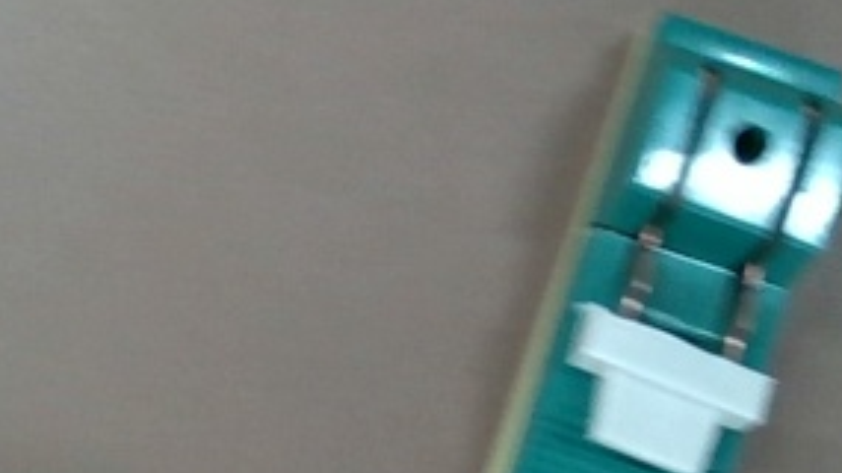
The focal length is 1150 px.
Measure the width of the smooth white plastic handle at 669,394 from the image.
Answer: 2.6 centimetres, roughly.
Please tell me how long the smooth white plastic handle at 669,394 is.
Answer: That's around 3.7 centimetres.
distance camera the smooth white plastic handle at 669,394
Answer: About 22.5 centimetres from the camera.
